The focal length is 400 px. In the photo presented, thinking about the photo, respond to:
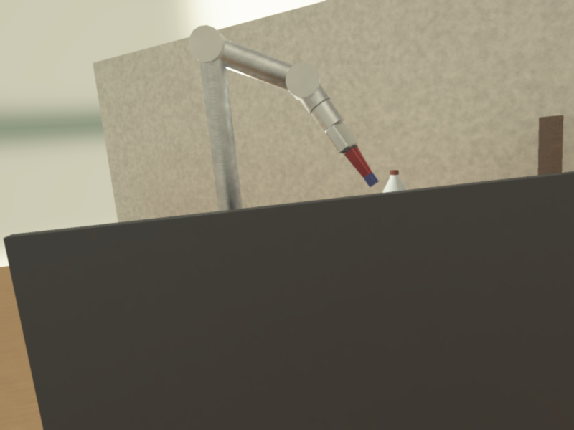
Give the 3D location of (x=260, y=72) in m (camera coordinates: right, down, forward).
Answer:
(-0.063, -0.337, 0.940)

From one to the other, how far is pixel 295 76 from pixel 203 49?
0.22 m

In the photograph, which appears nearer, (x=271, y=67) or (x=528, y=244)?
(x=528, y=244)

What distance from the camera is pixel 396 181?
4.479 feet

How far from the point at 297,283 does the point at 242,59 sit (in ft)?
2.10

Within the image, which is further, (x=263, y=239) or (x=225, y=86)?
(x=225, y=86)

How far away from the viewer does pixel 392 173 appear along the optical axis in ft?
4.50

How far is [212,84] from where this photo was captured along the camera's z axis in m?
0.93

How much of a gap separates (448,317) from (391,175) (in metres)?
0.90

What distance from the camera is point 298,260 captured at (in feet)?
1.57

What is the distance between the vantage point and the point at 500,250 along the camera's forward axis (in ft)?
1.75

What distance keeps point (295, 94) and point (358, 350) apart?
0.63 meters

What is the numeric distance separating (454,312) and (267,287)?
256 mm

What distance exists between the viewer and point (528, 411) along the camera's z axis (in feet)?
1.91

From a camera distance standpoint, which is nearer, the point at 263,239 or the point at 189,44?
the point at 263,239

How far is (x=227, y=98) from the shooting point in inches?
37.48

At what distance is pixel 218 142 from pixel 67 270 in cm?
57.9

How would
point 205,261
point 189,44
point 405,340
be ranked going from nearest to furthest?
point 205,261, point 405,340, point 189,44

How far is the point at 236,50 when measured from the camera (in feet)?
3.04

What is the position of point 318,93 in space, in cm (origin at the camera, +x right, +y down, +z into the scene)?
(7.5, -28.7, 94.4)

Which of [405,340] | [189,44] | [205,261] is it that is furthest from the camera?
[189,44]

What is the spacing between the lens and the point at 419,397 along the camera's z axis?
0.54m

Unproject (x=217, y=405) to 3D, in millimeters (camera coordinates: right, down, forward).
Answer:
(-85, 233, 487)
